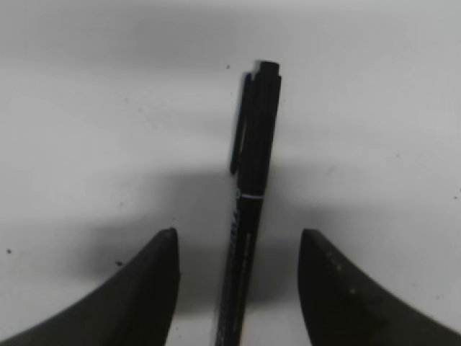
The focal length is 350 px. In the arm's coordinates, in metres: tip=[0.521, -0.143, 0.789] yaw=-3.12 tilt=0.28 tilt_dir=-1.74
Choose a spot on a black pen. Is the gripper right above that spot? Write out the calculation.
Black pen: pixel (252, 195)
Spot straight below the gripper: (236, 250)
Error right in the image ≈ 0.005 m
Error up in the image ≈ 0.021 m
Image right, in the arm's axes = (cos(yaw), sin(yaw)) = (cos(-3.12), sin(-3.12)) = (-1.000, -0.022)
Image up, in the arm's axes = (-sin(yaw), cos(yaw)) = (0.022, -1.000)
Move = error right × image right + error up × image up = 0.005 × (-1.000, -0.022) + 0.021 × (0.022, -1.000) = (-0.005, -0.021) m
Target = tip + move = (0.521, -0.143) + (-0.005, -0.021) = (0.516, -0.164) m
Distance to move = √((-0.005)² + (-0.021)²) = 0.022 m
Lined up (within 0.02 m)? 0.022 ≥ 0.02, so no
